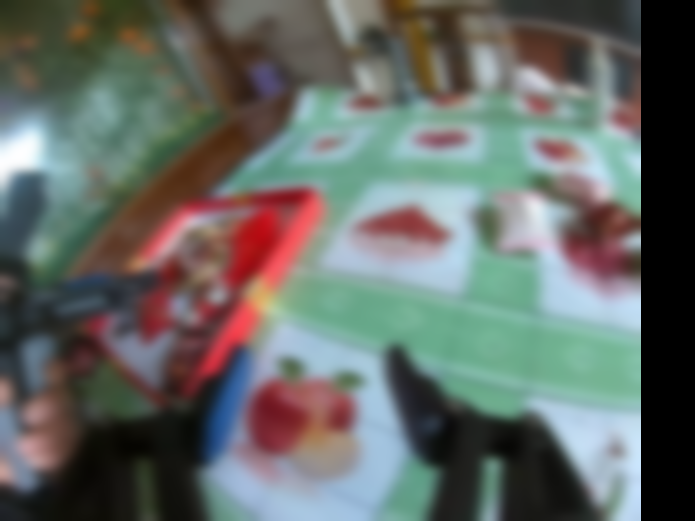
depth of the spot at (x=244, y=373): 4 inches
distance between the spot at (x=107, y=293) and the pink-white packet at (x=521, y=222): 12 inches
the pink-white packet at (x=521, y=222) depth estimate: 8 inches
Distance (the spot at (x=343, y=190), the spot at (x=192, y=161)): 41 inches
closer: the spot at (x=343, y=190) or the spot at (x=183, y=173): The spot at (x=343, y=190)
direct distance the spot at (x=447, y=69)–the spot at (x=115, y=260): 57 inches
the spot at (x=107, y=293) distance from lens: 5 inches
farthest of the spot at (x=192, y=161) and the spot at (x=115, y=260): The spot at (x=192, y=161)
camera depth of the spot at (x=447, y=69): 32 inches
